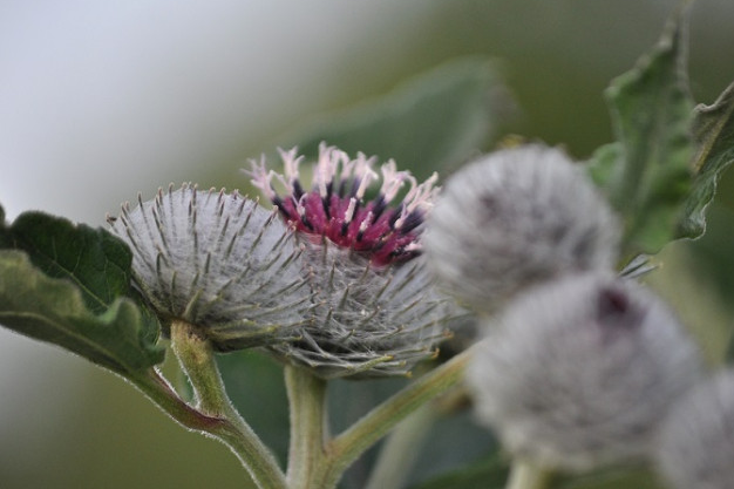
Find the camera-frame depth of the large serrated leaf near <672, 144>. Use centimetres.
Close to 16.5cm.

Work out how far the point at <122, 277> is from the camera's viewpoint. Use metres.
0.196m or so.

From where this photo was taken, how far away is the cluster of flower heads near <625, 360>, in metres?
I'd estimate 0.144m.

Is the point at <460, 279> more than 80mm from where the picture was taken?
yes

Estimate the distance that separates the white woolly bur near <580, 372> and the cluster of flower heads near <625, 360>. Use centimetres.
I get 0.4cm.

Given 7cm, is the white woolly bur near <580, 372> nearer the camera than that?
no

